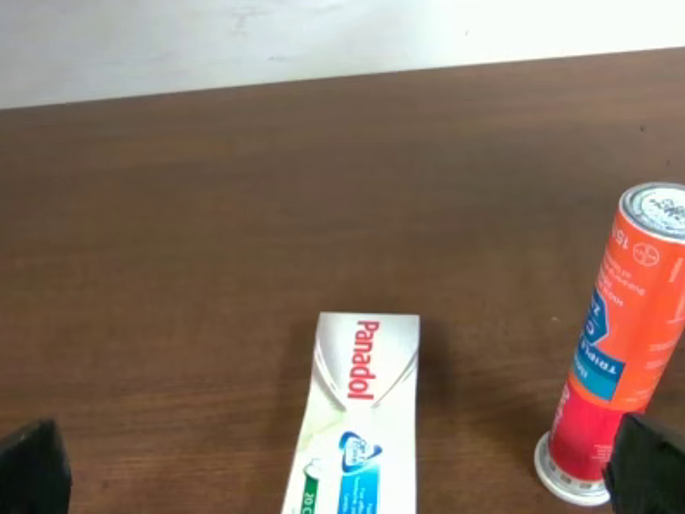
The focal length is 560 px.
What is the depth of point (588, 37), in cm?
57.0
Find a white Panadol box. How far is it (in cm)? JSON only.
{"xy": [348, 513], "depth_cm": 20.3}
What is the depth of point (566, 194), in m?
0.392
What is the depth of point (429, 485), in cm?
23.9
